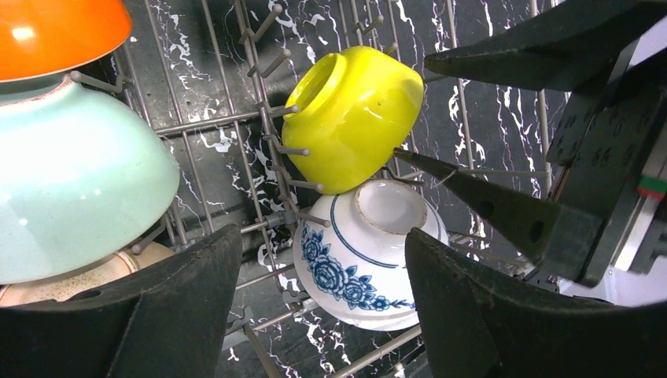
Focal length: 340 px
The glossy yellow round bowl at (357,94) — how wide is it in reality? Best guess: 9.7 centimeters.
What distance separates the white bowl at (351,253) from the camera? That's 20.8 centimeters.
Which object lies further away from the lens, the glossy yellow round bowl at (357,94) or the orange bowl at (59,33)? I think the glossy yellow round bowl.
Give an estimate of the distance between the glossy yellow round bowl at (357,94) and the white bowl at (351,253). Around 9.6 centimeters.
